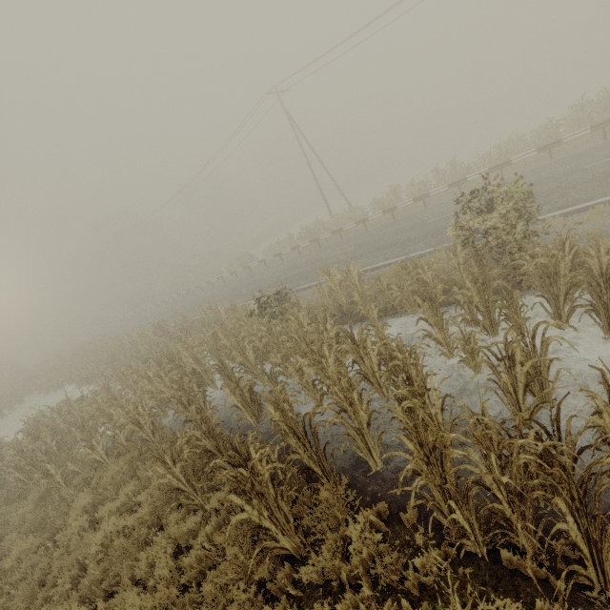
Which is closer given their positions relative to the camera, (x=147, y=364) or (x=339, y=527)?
(x=339, y=527)

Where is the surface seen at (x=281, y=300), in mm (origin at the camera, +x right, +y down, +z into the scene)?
(-883, -162, 11531)

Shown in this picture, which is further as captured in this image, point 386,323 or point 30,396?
point 30,396

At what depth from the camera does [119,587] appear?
548cm

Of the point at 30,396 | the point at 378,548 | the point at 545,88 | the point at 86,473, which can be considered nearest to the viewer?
the point at 378,548

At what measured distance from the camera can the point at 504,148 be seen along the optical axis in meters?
16.7

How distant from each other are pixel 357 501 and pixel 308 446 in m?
1.55

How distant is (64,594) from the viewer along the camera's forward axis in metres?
5.96

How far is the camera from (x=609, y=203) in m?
8.84

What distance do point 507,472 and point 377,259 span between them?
10.6 metres

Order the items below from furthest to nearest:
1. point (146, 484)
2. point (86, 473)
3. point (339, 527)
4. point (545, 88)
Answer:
point (545, 88)
point (86, 473)
point (146, 484)
point (339, 527)

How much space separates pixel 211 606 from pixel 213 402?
655cm

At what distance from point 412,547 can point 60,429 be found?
13.5 metres

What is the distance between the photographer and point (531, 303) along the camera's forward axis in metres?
7.40

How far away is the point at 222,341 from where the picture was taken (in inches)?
459

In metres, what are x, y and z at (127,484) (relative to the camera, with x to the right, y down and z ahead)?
(-4.66, 4.71, 8.00)

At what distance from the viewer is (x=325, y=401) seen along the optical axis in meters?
7.74

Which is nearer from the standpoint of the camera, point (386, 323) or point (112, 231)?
point (386, 323)

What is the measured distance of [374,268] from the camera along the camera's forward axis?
1348cm
